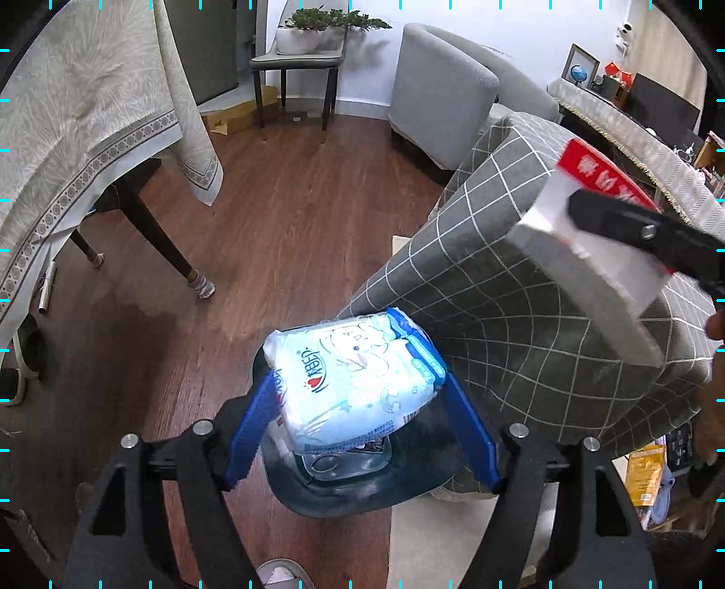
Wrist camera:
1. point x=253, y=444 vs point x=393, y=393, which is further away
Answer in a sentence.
Ranking point x=253, y=444 and point x=393, y=393 by depth, the farther comes out as point x=393, y=393.
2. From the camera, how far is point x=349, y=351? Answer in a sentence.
From where the picture was taken, point x=349, y=351 is about 11.0 centimetres away.
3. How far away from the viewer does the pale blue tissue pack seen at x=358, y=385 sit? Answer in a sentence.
The camera sees the pale blue tissue pack seen at x=358, y=385 at a depth of 9.9 centimetres.
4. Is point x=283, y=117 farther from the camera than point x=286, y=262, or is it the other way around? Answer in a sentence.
Depth comparison of point x=283, y=117 and point x=286, y=262: the farther is point x=283, y=117.
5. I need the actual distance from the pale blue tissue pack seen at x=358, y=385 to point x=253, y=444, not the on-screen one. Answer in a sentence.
The segment joining the pale blue tissue pack seen at x=358, y=385 and point x=253, y=444 has a length of 4.3 centimetres.
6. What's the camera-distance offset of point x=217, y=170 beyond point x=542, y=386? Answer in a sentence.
The extra depth of point x=217, y=170 over point x=542, y=386 is 19.3 centimetres.
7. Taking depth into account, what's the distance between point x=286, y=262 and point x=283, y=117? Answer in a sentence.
Point x=286, y=262 and point x=283, y=117 sit about 113.5 centimetres from each other.
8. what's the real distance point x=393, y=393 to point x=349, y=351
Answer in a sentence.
Measured point to point, point x=393, y=393 and point x=349, y=351 are 2.4 centimetres apart.
